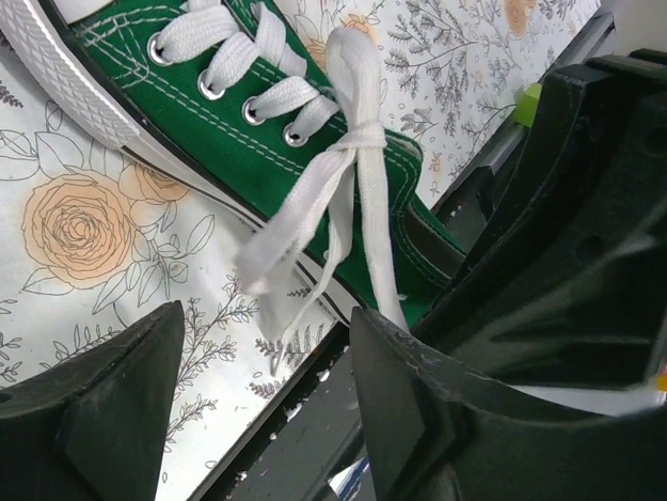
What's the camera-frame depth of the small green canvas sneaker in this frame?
144 mm
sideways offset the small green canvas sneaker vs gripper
25 mm left
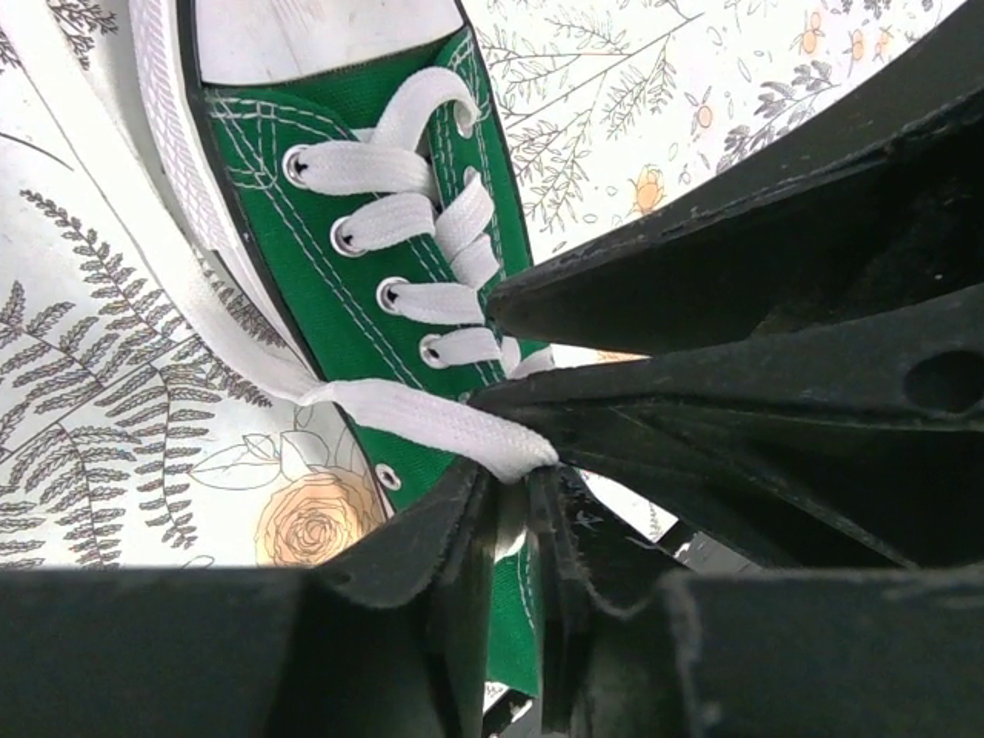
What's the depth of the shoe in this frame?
145 mm
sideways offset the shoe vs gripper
41 mm left
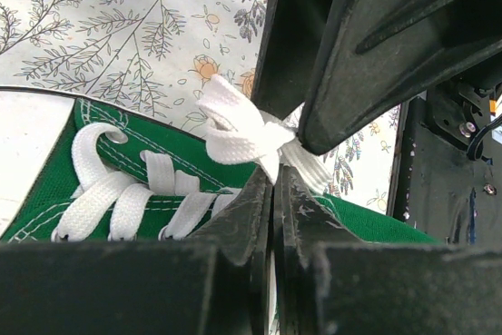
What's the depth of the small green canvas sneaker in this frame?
142 mm
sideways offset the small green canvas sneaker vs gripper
91 mm left
